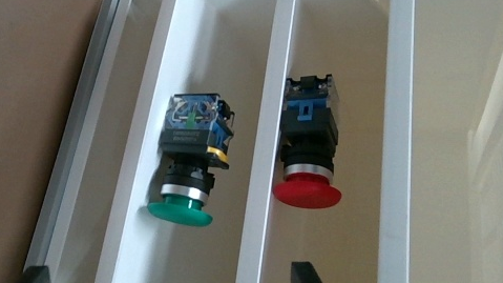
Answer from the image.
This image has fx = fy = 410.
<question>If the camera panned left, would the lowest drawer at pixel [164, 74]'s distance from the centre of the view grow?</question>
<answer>No.</answer>
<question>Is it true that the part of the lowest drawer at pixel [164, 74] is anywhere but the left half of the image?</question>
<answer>No.</answer>
